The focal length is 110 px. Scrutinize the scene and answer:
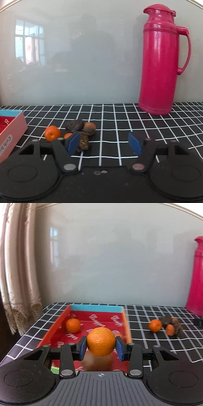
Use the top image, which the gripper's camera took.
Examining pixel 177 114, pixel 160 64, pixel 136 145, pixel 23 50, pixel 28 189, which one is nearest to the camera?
pixel 28 189

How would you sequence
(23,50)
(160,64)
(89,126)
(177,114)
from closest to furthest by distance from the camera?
(89,126), (160,64), (177,114), (23,50)

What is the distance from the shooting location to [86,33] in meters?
0.37

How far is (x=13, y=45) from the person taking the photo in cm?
36.9

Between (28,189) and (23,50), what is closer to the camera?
(28,189)

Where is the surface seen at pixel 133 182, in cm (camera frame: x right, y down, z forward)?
(1.5, 3.8, 4.4)

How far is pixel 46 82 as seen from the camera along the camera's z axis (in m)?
0.44

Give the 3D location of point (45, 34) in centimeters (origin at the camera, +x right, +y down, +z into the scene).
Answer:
(-22.3, -26.4, 36.6)

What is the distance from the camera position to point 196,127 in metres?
0.27

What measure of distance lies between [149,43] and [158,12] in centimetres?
12.0

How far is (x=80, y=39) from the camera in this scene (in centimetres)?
37.9

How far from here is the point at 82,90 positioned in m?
0.45

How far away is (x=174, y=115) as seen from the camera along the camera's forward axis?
1.129 feet

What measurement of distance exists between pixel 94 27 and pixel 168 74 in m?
0.30

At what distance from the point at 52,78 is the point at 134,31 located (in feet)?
1.20

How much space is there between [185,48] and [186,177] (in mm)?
539

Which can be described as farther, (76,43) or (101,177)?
(76,43)

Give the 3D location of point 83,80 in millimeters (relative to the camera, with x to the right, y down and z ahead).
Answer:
(-70, -80, 437)

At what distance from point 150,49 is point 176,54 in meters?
0.09

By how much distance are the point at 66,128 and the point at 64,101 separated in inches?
8.54

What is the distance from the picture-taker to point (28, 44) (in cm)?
37.5

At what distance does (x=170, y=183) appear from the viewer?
0.122 feet
